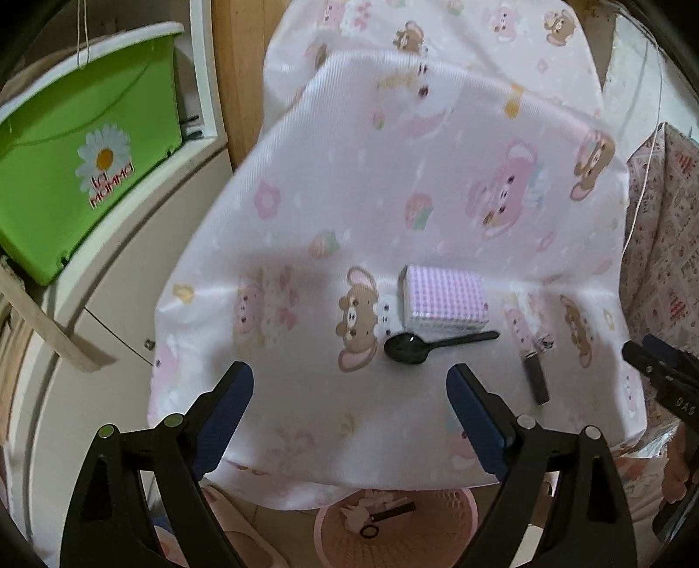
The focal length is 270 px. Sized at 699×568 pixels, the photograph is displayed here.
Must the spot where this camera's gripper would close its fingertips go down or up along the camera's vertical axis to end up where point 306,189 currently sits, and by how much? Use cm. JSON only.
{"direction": "up", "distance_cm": 10.5}

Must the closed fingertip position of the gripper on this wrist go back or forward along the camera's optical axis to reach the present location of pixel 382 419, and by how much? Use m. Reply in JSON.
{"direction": "forward", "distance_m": 0.051}

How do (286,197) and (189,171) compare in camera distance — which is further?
(189,171)

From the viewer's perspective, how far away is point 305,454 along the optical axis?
163 millimetres

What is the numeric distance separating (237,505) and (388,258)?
0.600 metres

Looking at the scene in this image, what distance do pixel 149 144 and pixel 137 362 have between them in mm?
384

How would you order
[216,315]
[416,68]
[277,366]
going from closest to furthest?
[416,68]
[277,366]
[216,315]

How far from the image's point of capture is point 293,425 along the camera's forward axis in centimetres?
17.5

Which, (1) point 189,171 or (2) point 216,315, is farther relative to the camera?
(1) point 189,171

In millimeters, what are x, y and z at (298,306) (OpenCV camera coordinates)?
(-44, 14, 236)

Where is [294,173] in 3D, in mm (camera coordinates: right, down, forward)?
(-35, -77, 162)

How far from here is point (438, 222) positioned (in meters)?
0.208

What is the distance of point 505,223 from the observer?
0.669ft

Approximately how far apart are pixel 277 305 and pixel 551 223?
0.273 meters

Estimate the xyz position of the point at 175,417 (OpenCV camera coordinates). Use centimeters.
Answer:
(-5.5, 4.0, 6.6)

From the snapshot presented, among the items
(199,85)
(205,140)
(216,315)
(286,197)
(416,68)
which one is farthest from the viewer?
(205,140)

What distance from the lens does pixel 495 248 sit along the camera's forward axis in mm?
228

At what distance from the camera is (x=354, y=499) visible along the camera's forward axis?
1.431 feet

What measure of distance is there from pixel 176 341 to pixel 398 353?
0.192 metres

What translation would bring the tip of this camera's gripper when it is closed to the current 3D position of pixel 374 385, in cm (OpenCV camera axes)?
(2.1, 3.7, 6.6)

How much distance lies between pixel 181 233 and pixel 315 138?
40.2cm

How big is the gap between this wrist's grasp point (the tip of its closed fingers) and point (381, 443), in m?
0.088

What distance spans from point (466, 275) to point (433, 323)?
57 mm

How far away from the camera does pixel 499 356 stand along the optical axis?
21.3 centimetres

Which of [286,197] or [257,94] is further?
[257,94]

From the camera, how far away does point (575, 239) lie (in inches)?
7.96

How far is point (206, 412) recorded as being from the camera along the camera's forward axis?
72mm
